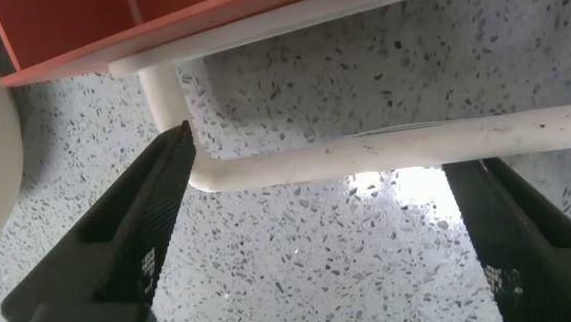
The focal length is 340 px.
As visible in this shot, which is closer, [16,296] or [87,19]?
[16,296]

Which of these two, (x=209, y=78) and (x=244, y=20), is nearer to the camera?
(x=244, y=20)

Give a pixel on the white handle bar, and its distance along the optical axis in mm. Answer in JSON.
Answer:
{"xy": [378, 151], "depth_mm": 103}

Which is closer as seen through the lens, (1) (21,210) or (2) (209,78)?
(2) (209,78)

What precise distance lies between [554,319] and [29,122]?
24.8 centimetres

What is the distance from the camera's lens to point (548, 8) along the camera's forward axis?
0.378 feet

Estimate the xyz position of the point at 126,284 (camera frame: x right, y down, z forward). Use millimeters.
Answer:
(-34, 26, 74)

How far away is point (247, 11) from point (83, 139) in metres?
0.148

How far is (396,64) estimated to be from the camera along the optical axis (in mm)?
135

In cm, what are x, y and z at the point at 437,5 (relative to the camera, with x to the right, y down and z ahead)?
(5.6, -5.7, 12.4)

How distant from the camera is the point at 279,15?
97 millimetres

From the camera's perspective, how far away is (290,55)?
145mm

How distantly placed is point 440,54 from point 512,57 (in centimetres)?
2.5

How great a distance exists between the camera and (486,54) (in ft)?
0.411

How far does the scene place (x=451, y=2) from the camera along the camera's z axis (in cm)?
12.3

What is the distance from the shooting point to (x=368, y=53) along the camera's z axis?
137 mm

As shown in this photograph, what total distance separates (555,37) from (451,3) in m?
0.038

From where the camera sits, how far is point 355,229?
0.166m
